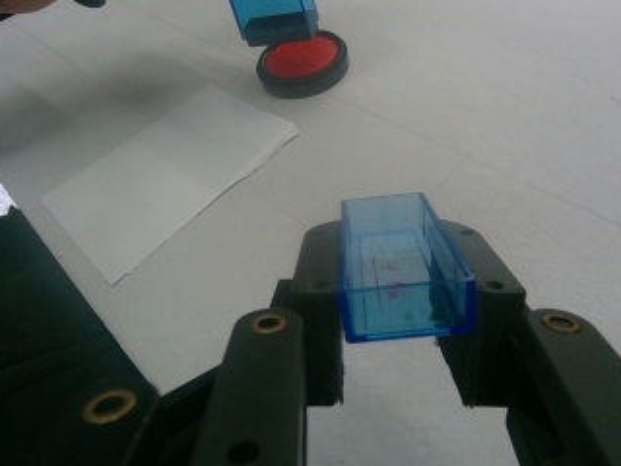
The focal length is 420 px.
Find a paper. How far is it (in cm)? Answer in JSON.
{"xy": [138, 195], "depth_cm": 27.2}
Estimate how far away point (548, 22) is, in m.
0.305
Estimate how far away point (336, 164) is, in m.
0.258
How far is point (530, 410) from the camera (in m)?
0.068
